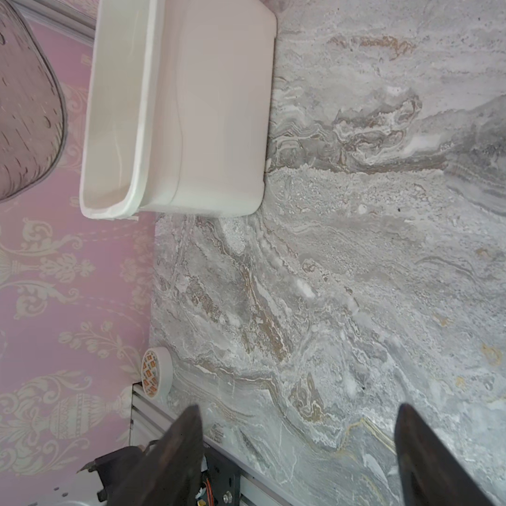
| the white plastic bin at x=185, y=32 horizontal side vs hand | left |
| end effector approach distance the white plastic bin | 340 millimeters |
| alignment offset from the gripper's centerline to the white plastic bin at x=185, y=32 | left by 121 millimeters, up by 124 millimeters |
